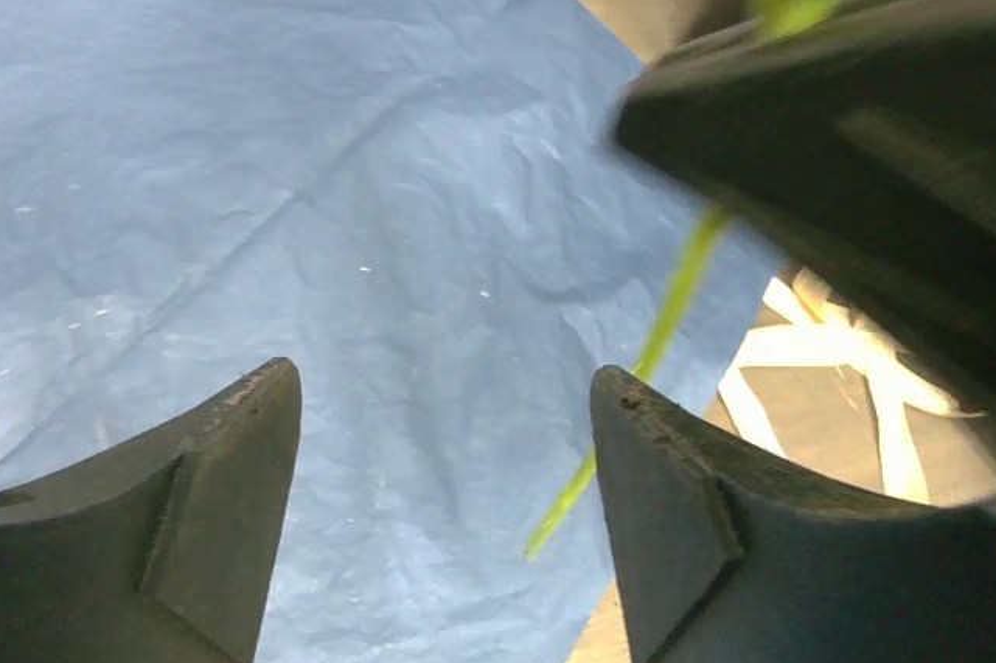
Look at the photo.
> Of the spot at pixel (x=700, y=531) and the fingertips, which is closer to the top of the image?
The fingertips.
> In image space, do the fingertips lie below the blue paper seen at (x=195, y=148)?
Yes.
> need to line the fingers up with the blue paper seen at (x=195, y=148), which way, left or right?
Left.
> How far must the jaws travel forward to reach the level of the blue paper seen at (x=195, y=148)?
Approximately 224 millimetres.
